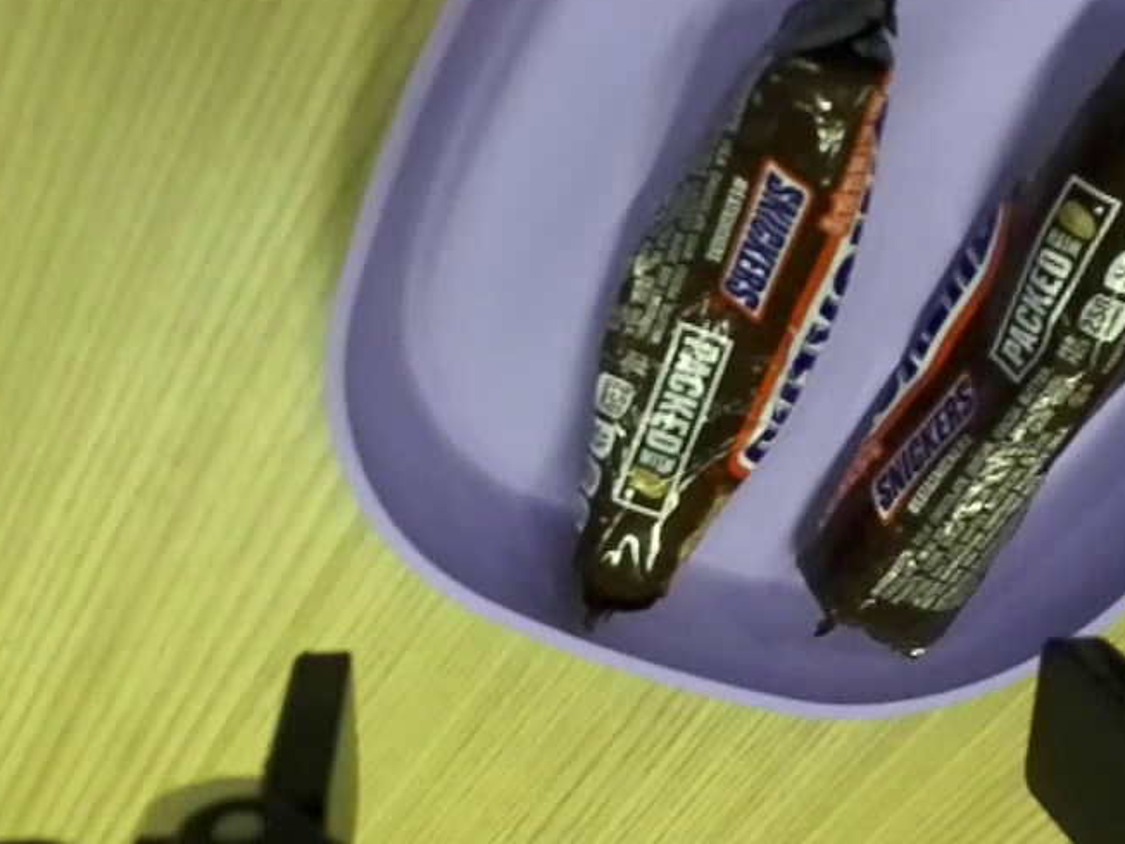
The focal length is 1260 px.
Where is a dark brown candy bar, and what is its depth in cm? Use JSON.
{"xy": [742, 263], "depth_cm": 21.5}
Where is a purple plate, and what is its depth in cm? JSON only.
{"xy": [596, 38], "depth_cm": 22.2}
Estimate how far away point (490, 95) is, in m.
0.22
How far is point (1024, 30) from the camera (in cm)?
22.6
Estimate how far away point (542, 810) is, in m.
0.34
